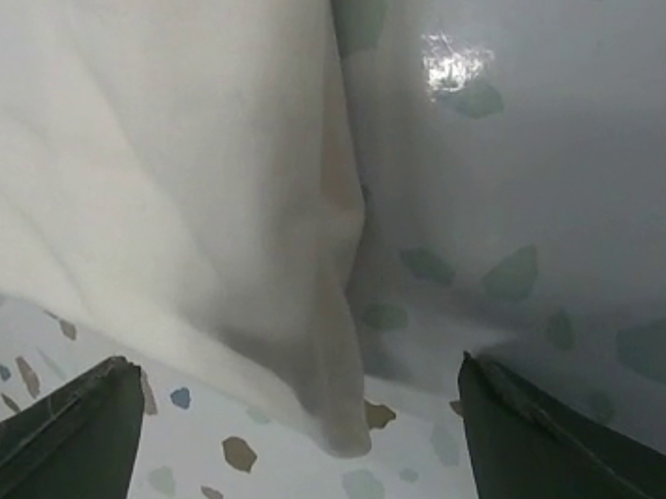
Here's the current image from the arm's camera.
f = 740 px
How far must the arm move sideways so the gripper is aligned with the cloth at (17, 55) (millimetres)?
left 68 mm
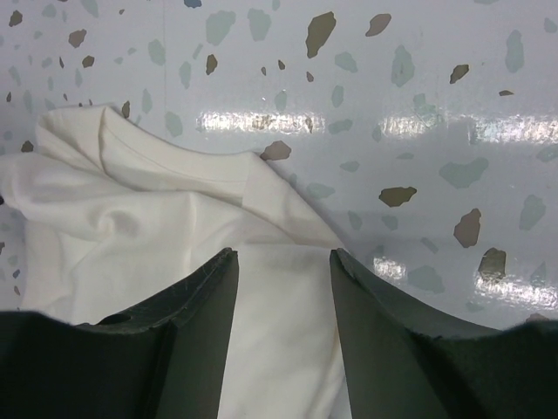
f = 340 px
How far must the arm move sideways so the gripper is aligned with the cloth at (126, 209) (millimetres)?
left 106 mm
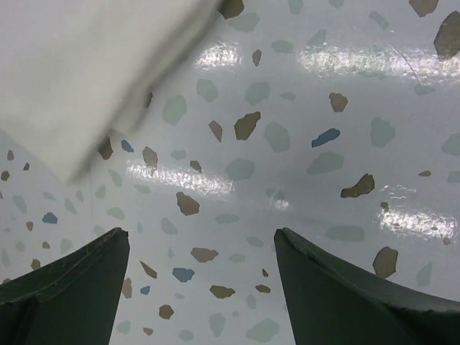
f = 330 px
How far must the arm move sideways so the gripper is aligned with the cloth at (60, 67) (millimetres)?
left 90 mm
